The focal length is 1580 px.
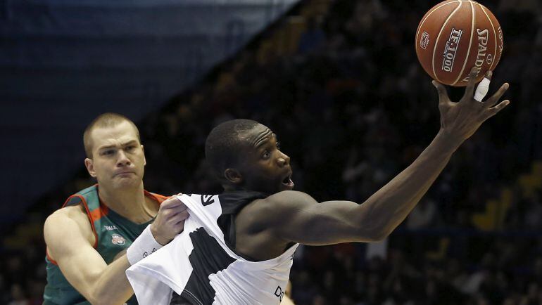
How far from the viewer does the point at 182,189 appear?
2653cm

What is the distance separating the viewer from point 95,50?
27125mm

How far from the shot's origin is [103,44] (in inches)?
1070

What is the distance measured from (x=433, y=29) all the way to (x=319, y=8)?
25.8 meters

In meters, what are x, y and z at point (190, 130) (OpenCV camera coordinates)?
(-1.43, -0.39, 28.09)

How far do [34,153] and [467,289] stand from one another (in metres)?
9.85

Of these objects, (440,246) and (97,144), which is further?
(440,246)

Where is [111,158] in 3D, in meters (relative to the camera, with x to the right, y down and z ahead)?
(-0.89, 0.03, 8.88)

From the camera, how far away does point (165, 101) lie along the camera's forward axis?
2916 centimetres

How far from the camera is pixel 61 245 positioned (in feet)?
26.8

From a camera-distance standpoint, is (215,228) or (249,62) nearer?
(215,228)

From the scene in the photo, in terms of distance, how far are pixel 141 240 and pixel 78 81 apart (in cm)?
1986

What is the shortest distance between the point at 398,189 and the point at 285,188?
4.03 ft

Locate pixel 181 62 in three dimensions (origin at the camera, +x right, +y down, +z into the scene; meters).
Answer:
(-1.65, -1.66, 29.14)

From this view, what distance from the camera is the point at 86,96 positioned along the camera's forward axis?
26906 millimetres

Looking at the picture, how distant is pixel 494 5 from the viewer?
2645cm

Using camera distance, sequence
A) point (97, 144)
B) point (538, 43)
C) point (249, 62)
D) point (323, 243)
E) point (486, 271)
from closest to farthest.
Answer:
point (323, 243), point (97, 144), point (486, 271), point (538, 43), point (249, 62)

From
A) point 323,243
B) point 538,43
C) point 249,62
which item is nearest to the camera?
point 323,243

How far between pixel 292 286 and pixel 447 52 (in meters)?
13.6

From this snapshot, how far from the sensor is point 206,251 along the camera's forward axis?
674 centimetres

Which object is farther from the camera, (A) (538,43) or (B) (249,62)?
(B) (249,62)

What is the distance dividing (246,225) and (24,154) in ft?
68.1

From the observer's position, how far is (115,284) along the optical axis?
7441 millimetres
